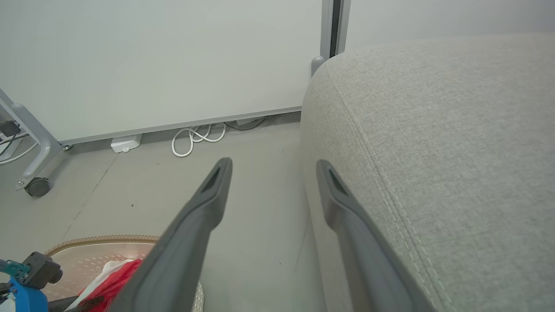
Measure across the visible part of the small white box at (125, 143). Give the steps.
Actual size ~ 9.9 cm
Opposite edges: (111, 146), (140, 141)
Size in the image = sqrt((140 - 111)**2 + (146 - 141)**2) = 29 px
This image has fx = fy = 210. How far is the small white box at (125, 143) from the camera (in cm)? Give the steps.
Depth = focal length * actual size / size in the image = 210 * 9.9 / 29 = 71.7 cm
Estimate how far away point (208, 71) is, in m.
0.605
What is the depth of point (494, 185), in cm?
12.9
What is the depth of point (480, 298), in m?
0.099
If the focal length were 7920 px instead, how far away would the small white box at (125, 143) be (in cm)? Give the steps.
Depth = focal length * actual size / size in the image = 7920 * 9.9 / 29 = 2703.7 cm
